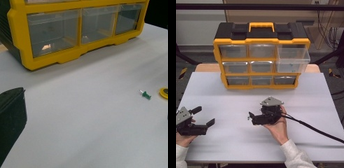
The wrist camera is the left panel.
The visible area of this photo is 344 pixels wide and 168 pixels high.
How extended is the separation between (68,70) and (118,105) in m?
0.13

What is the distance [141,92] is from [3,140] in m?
0.25

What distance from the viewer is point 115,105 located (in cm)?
24.0

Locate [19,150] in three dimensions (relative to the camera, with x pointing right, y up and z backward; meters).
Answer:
(-0.075, -0.076, -0.172)

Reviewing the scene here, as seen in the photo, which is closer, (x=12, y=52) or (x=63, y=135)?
(x=63, y=135)

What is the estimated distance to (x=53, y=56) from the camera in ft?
1.01

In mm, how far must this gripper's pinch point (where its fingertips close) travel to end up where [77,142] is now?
98

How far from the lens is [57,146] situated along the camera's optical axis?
180mm

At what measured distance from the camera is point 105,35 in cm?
40.4

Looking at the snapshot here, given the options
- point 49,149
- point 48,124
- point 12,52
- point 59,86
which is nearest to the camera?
point 49,149

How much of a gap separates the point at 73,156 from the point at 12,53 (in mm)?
251

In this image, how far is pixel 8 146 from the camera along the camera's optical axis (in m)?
0.07

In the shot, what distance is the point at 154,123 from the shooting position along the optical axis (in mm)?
217

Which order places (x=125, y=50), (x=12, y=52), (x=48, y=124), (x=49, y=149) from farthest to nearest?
1. (x=125, y=50)
2. (x=12, y=52)
3. (x=48, y=124)
4. (x=49, y=149)

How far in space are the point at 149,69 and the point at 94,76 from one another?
0.13 m

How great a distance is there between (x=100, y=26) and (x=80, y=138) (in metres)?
0.28

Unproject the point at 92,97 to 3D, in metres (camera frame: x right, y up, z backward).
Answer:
(0.014, -0.023, -0.253)

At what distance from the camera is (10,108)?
6.9 centimetres

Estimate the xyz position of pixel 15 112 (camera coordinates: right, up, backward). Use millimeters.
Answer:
(-34, -14, -74)

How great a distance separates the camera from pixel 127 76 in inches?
12.21

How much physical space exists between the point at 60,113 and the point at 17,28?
0.490 ft

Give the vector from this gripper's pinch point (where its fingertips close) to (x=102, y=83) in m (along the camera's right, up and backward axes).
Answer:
(0.027, 0.008, -0.172)

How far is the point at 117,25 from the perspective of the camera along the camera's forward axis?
417 mm

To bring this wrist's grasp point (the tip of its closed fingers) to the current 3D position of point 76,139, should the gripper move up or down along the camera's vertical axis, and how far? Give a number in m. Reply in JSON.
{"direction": "down", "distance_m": 0.061}

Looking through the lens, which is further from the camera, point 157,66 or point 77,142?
point 157,66

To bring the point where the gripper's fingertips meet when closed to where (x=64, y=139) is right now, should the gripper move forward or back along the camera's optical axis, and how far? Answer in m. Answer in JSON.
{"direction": "forward", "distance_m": 0.074}

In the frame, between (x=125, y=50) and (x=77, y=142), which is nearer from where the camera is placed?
(x=77, y=142)
